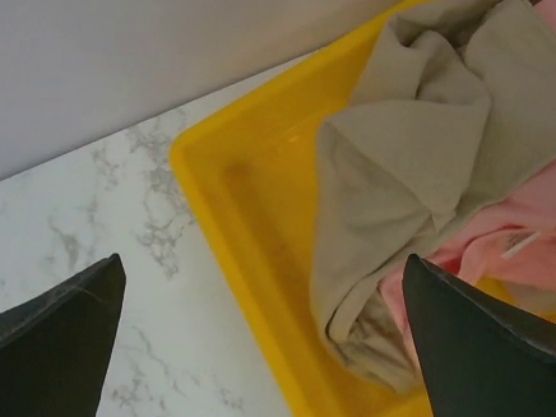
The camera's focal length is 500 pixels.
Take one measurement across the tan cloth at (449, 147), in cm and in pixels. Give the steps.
Physical size ≈ 21.1 cm
Edge pixels: (311, 301), (553, 33)
Size in the image = √((553 - 311)² + (301 - 33)²) = 361 px
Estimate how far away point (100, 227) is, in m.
0.42
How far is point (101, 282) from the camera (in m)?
0.13
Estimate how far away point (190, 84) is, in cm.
40.7
